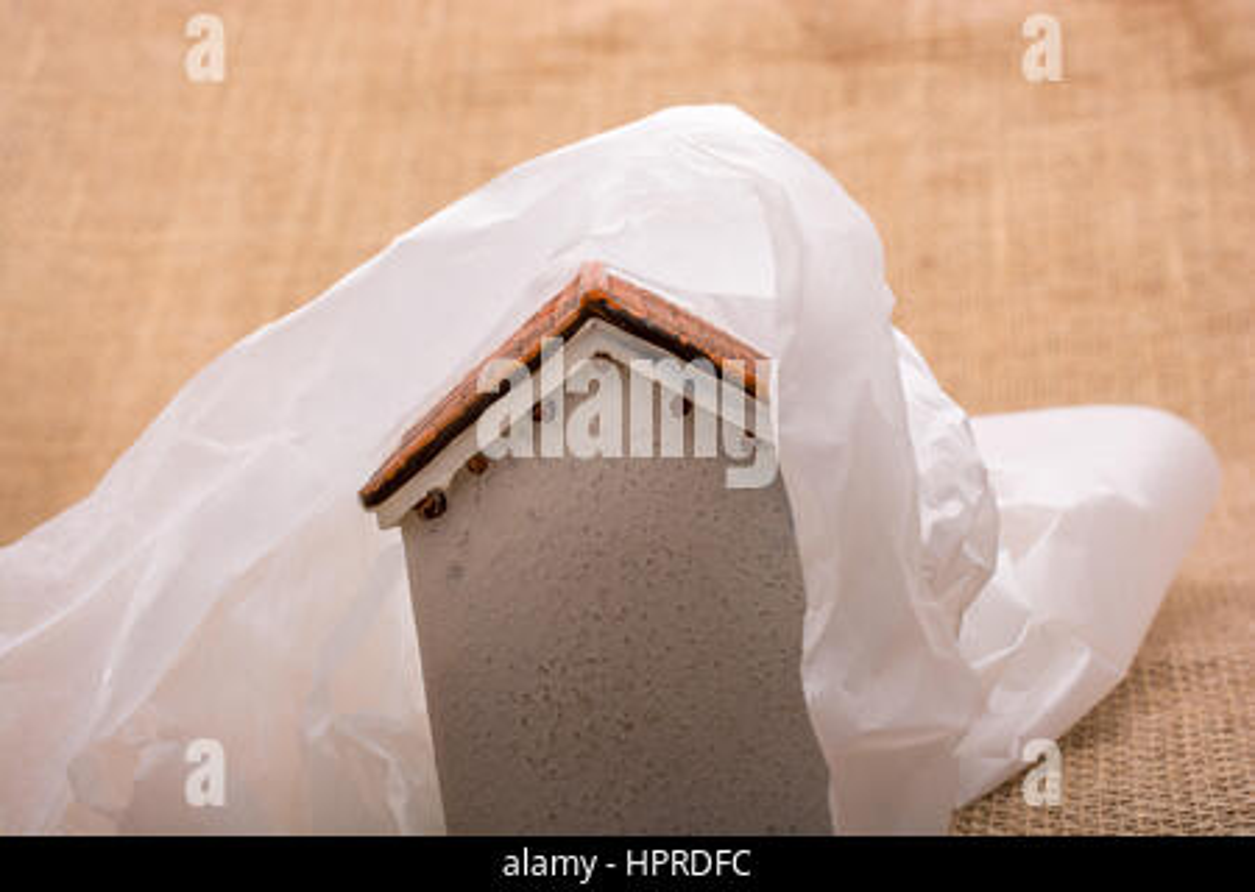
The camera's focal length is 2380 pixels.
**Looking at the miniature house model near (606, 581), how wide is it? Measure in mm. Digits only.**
73

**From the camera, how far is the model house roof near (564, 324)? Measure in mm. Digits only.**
433

